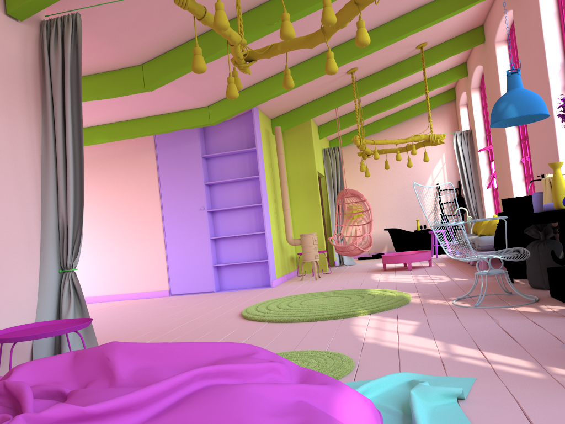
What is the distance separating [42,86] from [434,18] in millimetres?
5245

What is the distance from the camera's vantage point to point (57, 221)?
12.3 ft

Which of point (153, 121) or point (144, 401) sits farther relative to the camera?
point (153, 121)

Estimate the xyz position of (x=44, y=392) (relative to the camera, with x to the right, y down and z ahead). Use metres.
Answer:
(-0.86, 0.63, 1.76)

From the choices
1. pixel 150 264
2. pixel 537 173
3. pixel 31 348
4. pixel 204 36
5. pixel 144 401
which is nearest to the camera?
pixel 144 401

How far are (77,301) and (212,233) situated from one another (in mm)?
4745

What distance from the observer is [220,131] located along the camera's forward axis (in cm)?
855

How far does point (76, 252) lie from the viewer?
12.5ft

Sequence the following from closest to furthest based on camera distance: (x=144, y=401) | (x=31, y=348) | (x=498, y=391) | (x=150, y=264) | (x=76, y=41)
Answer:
1. (x=144, y=401)
2. (x=498, y=391)
3. (x=31, y=348)
4. (x=76, y=41)
5. (x=150, y=264)

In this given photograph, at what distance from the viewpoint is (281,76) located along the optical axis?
7259 millimetres

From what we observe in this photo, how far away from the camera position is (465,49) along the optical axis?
340 inches

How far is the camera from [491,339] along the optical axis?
3.28m

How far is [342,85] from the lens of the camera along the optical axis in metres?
8.94

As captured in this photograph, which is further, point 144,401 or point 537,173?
point 537,173

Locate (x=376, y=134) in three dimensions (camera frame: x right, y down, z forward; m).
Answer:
(2.52, -2.21, 13.09)

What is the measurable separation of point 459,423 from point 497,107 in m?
3.52

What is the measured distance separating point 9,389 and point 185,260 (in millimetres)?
6882

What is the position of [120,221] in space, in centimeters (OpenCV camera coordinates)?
(-288, 6, 870)

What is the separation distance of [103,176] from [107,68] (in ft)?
11.9

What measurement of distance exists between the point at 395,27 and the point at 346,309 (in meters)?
4.26

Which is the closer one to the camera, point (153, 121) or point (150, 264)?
point (153, 121)

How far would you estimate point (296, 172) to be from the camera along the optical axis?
10.2 metres

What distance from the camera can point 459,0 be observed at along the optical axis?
671 cm
